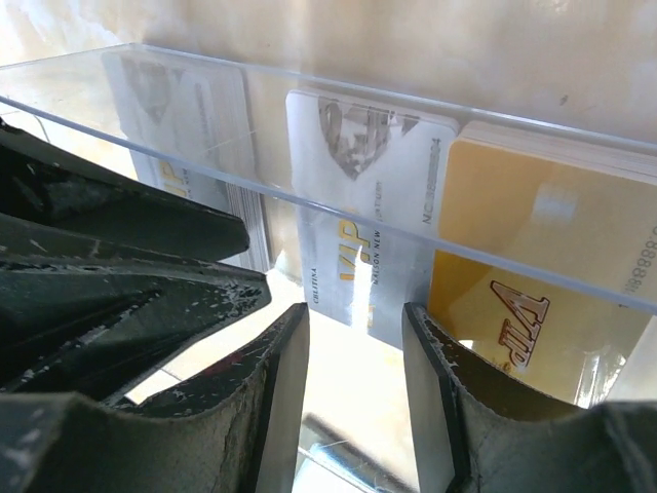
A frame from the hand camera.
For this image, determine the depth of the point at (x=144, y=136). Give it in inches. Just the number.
6.5
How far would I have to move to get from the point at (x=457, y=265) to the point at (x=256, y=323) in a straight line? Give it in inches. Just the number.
5.8
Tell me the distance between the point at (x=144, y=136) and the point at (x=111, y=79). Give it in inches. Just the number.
1.2
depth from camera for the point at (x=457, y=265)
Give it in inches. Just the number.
4.6
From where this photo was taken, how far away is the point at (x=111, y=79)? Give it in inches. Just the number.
6.9
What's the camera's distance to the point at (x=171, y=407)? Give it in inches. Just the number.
2.7
